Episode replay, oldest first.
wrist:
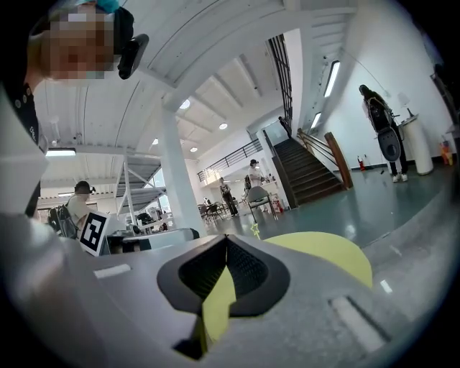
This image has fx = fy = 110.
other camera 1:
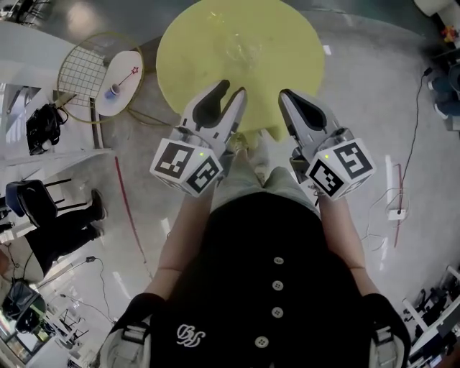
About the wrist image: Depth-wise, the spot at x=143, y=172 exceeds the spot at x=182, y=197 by 0.38 m.
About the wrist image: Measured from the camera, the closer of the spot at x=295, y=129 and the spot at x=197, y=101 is the spot at x=295, y=129.
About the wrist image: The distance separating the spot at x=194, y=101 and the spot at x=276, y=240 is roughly 6.61 m.
